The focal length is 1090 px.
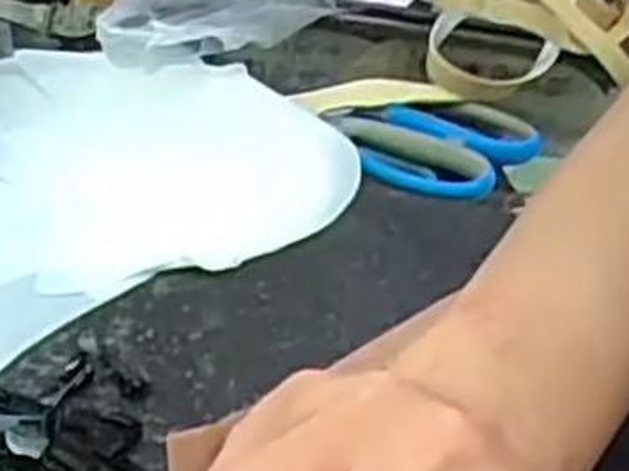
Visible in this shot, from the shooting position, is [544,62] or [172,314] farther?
[544,62]

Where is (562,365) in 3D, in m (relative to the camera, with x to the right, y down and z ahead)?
(0.062, 0.032, 0.277)

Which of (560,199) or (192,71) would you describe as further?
(192,71)

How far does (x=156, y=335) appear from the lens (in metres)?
0.387

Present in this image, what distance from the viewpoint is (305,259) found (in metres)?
0.438

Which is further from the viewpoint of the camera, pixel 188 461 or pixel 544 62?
pixel 544 62

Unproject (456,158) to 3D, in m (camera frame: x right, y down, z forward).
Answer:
(0.068, -0.037, 0.531)

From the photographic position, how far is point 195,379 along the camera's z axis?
1.214 ft

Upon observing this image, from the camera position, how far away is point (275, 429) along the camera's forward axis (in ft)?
0.712

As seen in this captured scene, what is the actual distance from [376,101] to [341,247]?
0.142 metres

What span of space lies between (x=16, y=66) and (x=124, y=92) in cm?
6.9

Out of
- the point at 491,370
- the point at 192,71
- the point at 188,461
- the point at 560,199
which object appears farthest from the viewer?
the point at 192,71

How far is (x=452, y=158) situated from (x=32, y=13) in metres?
0.234

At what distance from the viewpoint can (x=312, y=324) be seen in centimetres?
40.1

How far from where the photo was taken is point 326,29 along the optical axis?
1.905ft

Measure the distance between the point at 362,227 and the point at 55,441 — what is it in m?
0.182

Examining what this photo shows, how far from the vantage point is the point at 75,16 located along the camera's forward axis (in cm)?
56.1

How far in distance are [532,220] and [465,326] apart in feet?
0.209

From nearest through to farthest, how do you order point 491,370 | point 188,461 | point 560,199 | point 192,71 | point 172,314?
1. point 188,461
2. point 491,370
3. point 560,199
4. point 172,314
5. point 192,71

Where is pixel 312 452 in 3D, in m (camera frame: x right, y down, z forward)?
(0.000, 0.041, 0.209)

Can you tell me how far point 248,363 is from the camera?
37.8 cm

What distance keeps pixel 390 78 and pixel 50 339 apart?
27.5cm

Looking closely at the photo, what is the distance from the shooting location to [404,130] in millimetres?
549
